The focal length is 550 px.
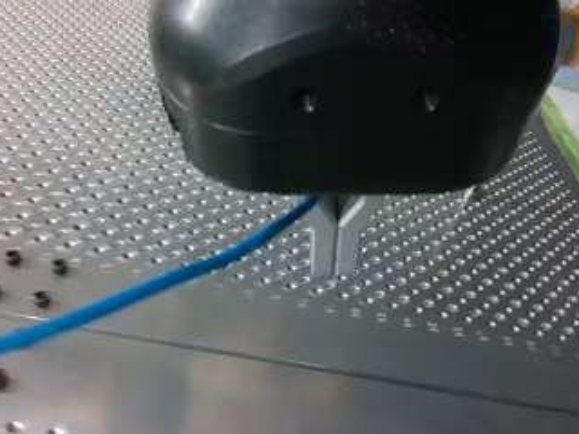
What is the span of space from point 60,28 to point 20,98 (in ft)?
0.597

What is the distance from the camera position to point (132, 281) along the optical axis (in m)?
0.374

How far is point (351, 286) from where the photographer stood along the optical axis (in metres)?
0.421

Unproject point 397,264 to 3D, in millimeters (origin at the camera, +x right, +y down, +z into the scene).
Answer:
(90, 40, 460)

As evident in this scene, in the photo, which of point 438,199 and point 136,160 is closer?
point 136,160

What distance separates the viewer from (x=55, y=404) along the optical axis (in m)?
0.291

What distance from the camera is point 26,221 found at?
395 millimetres

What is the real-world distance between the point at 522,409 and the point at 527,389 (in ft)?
0.068

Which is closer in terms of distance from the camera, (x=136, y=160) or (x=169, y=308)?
(x=169, y=308)

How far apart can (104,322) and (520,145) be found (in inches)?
22.53

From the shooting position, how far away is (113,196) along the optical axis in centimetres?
44.0

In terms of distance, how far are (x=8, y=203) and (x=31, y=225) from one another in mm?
30

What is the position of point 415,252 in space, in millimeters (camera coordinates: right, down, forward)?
(110, 31, 477)

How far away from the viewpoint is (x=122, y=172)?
468 mm

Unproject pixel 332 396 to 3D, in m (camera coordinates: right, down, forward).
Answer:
(0.026, 0.111, 0.336)

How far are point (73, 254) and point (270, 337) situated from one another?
14.8 cm

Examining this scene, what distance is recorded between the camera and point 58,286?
35.5 cm

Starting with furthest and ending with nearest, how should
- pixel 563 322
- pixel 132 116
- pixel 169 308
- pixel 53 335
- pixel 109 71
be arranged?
pixel 109 71, pixel 132 116, pixel 563 322, pixel 169 308, pixel 53 335

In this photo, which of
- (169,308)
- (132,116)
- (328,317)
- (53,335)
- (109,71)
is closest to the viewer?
(53,335)

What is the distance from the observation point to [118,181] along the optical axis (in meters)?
0.456

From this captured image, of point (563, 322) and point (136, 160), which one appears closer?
point (563, 322)

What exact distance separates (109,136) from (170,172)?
73 millimetres

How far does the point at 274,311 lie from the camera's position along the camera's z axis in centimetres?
38.1
